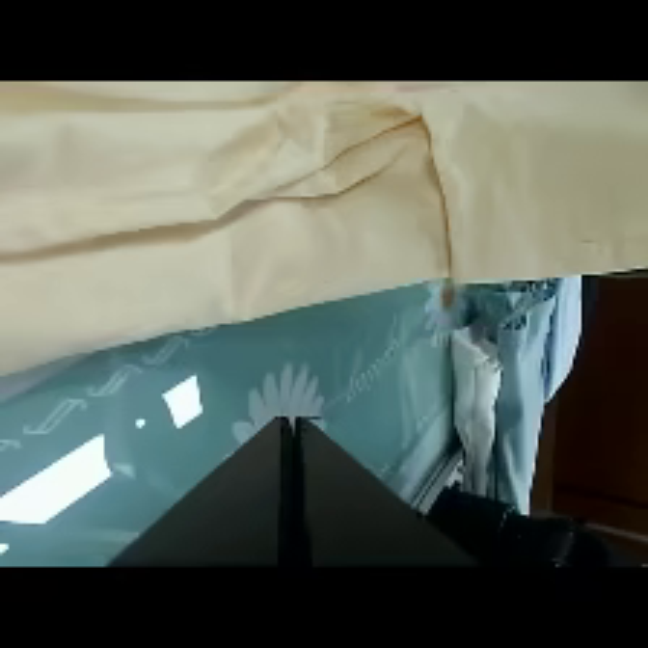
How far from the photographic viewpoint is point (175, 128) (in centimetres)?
33.1

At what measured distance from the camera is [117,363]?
0.325m

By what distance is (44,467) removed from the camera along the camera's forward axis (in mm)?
296

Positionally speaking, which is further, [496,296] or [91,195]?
[496,296]

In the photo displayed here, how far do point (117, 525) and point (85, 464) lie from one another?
0.136 feet

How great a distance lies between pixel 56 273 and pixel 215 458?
0.159 meters

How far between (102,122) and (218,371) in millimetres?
152

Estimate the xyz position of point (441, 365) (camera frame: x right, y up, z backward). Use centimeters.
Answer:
(14.1, -3.1, -70.4)

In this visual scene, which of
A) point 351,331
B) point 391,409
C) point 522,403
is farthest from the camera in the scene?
point 522,403

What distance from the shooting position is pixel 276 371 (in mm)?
443

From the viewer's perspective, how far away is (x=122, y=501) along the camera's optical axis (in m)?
0.339

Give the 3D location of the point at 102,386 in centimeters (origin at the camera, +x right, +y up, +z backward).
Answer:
(-9.1, -2.3, -31.9)

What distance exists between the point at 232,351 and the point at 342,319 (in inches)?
5.20

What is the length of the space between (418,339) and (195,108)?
1.177ft

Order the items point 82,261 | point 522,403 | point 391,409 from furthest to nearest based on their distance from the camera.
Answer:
point 522,403 > point 391,409 > point 82,261

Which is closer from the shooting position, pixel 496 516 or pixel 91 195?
pixel 91 195

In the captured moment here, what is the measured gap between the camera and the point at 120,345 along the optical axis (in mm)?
324

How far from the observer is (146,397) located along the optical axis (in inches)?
13.54

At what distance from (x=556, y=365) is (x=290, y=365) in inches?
18.63

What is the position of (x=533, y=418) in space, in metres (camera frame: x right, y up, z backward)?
(0.257, -0.092, -0.771)

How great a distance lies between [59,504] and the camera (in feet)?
1.000

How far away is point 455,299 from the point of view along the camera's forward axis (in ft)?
2.351

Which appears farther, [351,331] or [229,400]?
[351,331]
